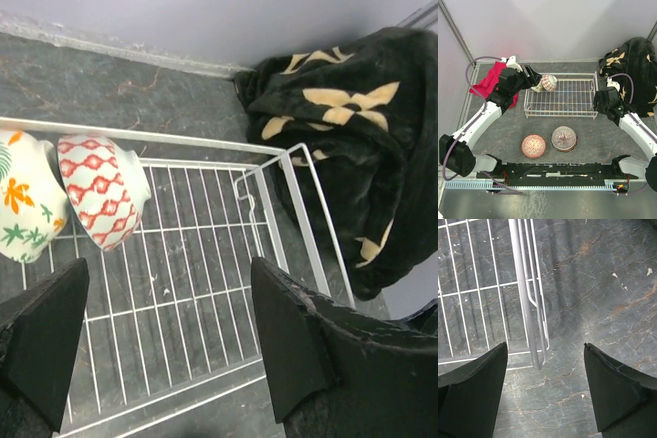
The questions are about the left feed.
1. What's the distance between the gripper's fingertips and the floral bowl located at x=3, y=196? Use m. Round it.
0.16 m
2. Please identify which of the red-patterned bowl located at x=104, y=191 and the dish rack located at x=177, y=139 is closest to the gripper fingertips.
the red-patterned bowl
